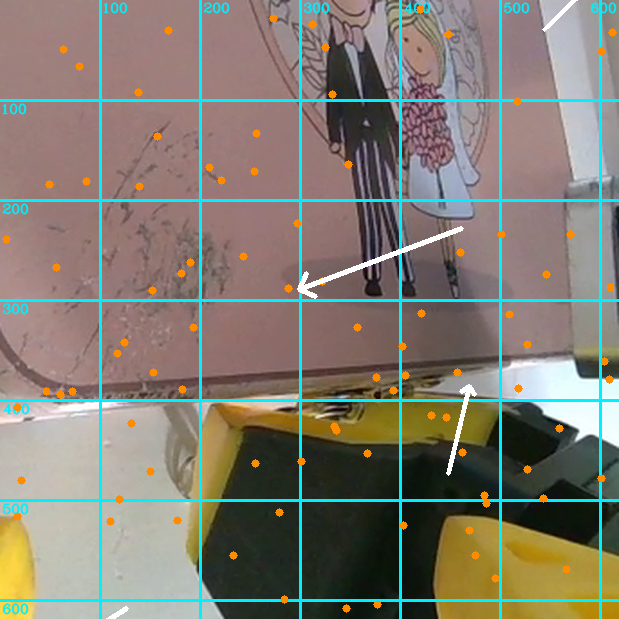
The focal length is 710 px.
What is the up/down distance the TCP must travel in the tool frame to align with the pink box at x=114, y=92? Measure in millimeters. up by 50
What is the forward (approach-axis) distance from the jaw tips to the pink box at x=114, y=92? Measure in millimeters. 52
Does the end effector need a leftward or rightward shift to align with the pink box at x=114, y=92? left
